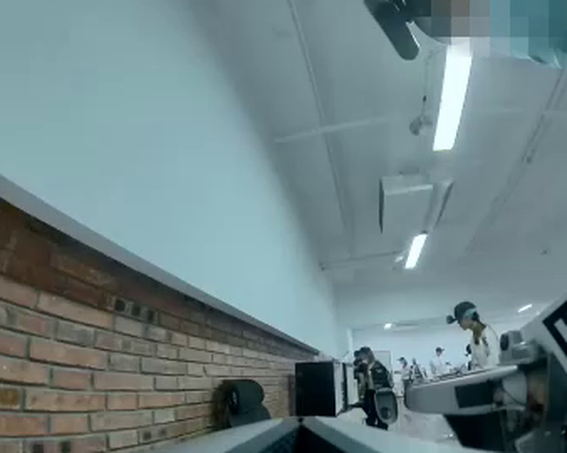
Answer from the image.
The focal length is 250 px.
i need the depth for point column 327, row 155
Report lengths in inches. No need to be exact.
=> Roughly 101 in.
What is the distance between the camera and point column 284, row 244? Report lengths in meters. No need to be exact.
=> Approximately 2.13 m.
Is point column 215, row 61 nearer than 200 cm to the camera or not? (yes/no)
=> Yes.
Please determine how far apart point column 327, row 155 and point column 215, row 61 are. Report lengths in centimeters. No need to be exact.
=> Looks like 144 cm.
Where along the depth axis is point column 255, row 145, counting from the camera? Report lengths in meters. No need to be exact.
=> The camera is 1.88 m from point column 255, row 145.
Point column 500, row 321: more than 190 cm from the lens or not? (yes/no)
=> Yes.
